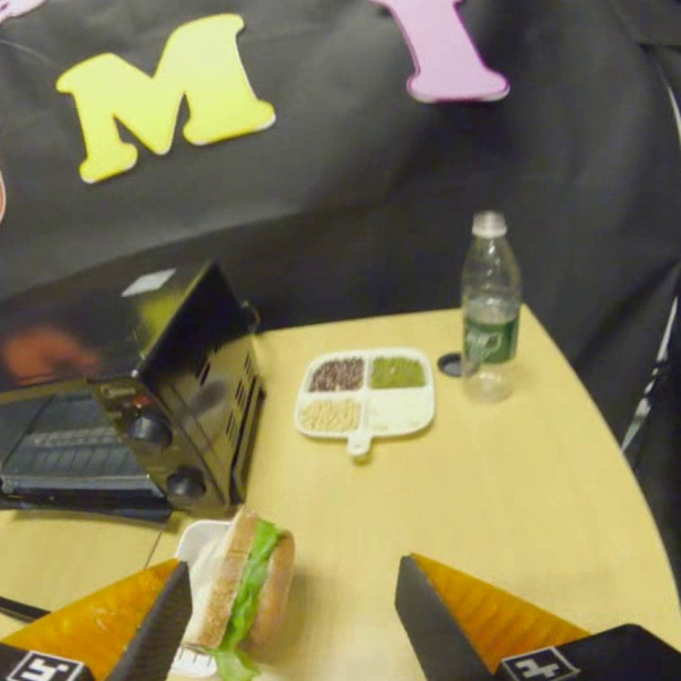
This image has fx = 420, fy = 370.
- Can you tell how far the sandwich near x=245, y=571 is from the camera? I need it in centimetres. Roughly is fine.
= 22
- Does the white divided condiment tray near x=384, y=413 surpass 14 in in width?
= No.
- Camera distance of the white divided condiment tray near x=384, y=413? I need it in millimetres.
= 452
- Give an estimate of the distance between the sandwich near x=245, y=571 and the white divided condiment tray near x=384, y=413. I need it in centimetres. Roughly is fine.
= 28
